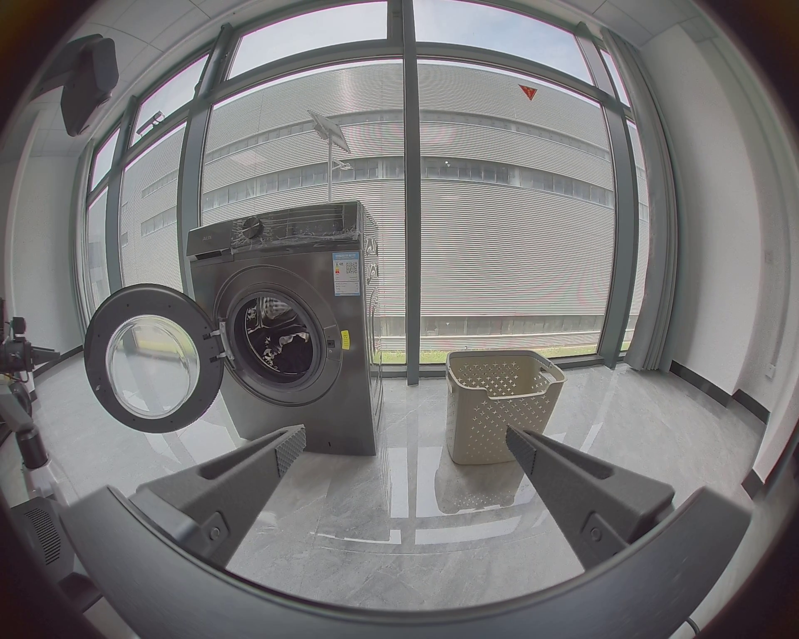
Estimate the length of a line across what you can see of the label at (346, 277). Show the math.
Physical span ≈ 10.7 cm
Edge pixels: (345, 252), (347, 295)
Span in pixels = √((347 - 345)² + (295 - 252)²) = 43 px
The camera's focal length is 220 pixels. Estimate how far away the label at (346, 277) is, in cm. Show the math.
Depth = focal length · physical span / span in pixels = 220 · 10.7 / 43 = 54.7 cm
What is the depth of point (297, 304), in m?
0.549
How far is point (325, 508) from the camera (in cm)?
50.0
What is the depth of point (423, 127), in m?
0.894
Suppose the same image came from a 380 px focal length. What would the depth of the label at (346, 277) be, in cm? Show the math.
Depth = focal length · physical span / span in pixels = 380 · 10.7 / 43 = 94.6 cm
